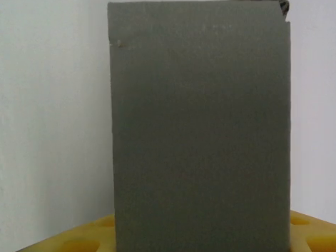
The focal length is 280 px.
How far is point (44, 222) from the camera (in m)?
0.12
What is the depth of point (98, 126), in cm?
13.7
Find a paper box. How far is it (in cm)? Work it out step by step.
Location: (200, 139)
Opposite edges: (112, 146), (290, 143)
Apparent size = √((290 - 112)² + (146 - 143)²) = 178 px
True size ≈ 4.1 cm
Distance from the camera = focal length × true size / apparent size = 280 × 4.1 / 178 = 6.4 cm
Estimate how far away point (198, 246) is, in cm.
6.5
